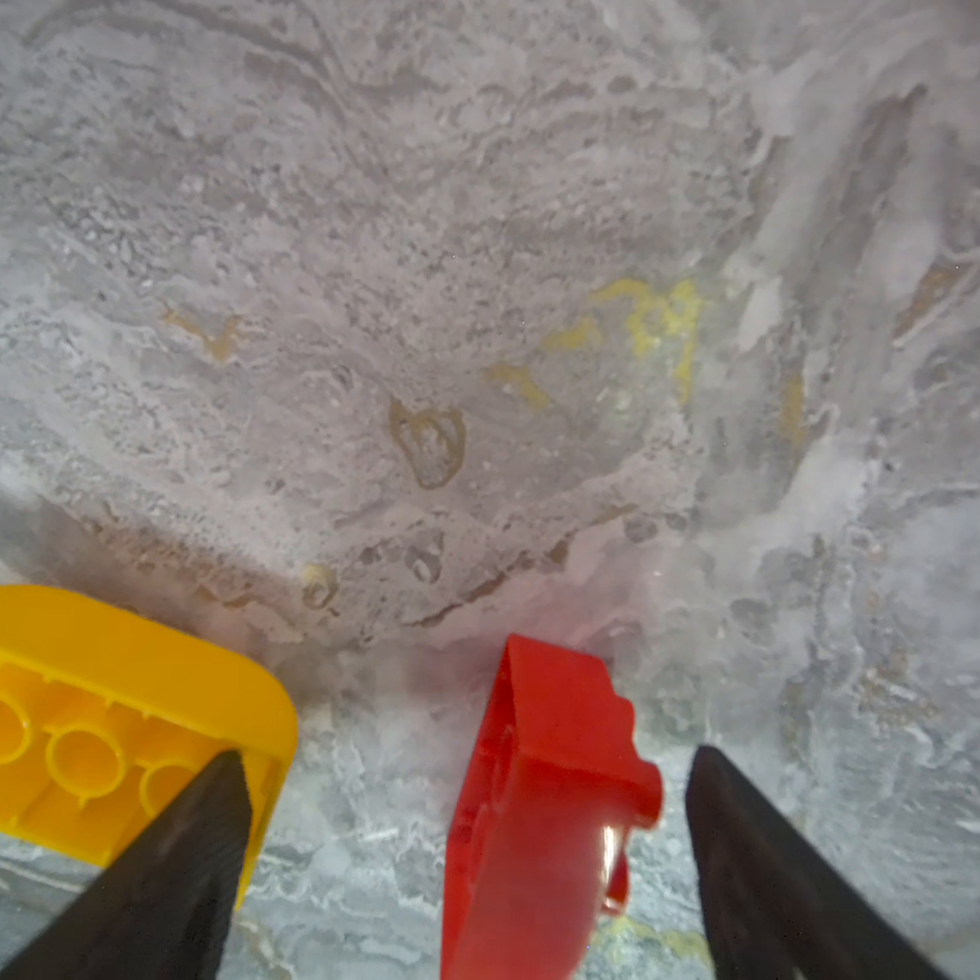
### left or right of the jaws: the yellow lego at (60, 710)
Confirmed: left.

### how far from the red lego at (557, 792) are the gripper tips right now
Around 0.018 metres, I'd say.

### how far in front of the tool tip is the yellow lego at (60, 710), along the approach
0.006 metres ahead.

